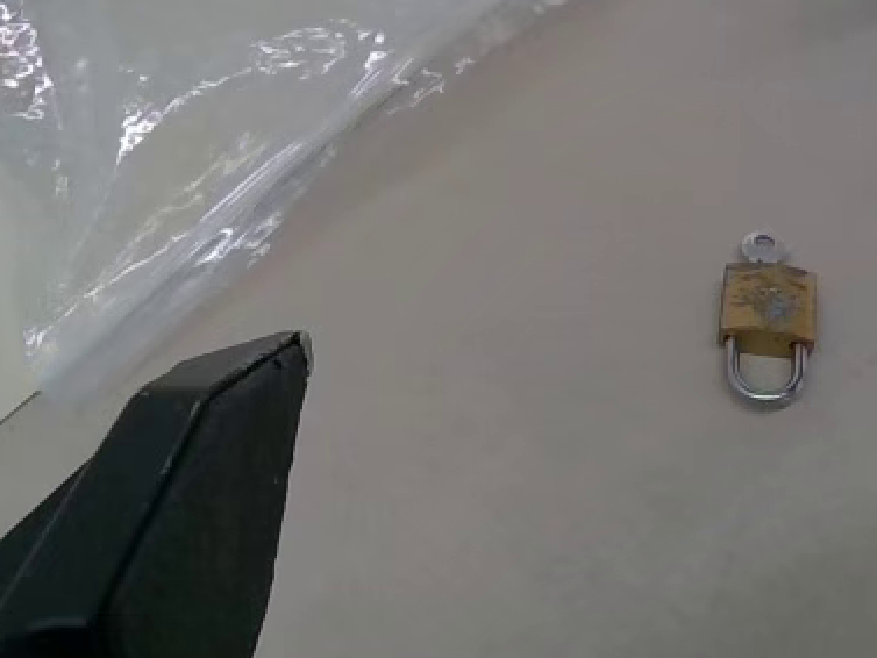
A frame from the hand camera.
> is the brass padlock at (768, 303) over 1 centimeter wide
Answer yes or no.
Yes
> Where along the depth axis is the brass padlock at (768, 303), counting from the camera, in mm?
224
